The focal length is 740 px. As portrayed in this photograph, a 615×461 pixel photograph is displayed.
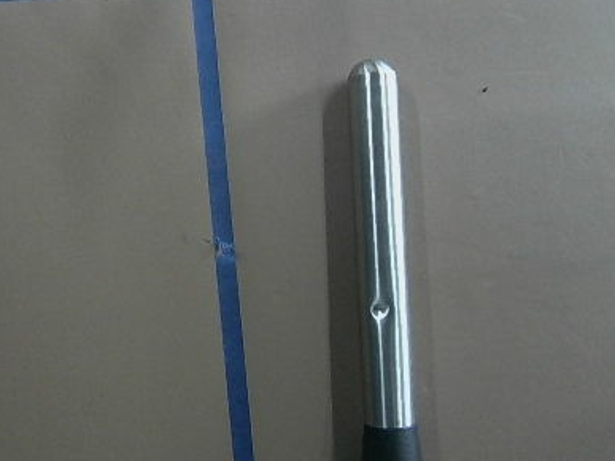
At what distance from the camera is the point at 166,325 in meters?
0.359

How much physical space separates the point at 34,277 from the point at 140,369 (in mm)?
68

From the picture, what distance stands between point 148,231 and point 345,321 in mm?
106

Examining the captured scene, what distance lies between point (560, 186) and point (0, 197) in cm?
27.5

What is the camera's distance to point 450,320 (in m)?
0.374

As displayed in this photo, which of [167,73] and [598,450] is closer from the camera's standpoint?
[167,73]

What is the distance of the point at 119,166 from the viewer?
352 mm

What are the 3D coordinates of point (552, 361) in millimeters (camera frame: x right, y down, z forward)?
(122, 65, 381)

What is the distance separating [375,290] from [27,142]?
180 mm

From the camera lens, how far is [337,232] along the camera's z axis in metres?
0.366

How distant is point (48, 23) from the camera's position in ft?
1.132

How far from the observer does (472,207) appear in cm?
37.2

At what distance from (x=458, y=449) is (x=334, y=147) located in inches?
6.37

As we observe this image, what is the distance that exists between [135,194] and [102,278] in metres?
0.044

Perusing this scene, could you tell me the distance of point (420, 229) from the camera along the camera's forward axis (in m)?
0.370

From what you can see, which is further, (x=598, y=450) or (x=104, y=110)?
(x=598, y=450)

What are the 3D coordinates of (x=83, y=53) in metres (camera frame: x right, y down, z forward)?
(-0.108, -0.085, 0.348)

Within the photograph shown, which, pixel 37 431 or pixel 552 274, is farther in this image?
pixel 552 274

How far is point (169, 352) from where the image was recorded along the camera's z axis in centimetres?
36.0

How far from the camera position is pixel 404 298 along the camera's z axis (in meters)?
0.355

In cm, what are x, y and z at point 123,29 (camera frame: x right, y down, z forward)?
(-8.9, -9.7, 34.9)
